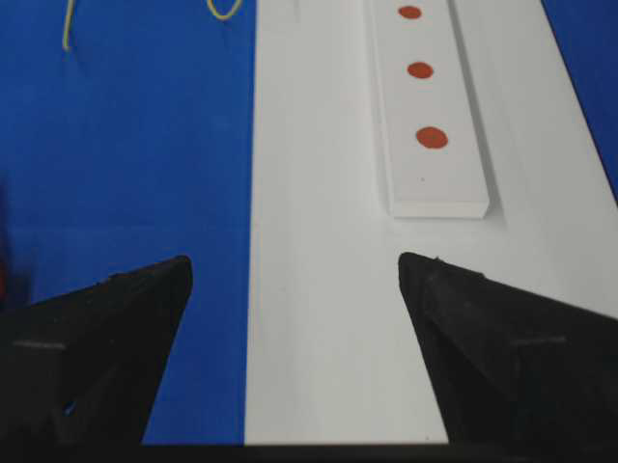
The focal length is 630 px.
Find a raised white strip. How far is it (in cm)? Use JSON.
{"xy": [435, 184], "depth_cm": 36.2}
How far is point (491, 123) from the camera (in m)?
0.409
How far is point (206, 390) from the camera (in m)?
0.309
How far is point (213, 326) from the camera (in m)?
0.329
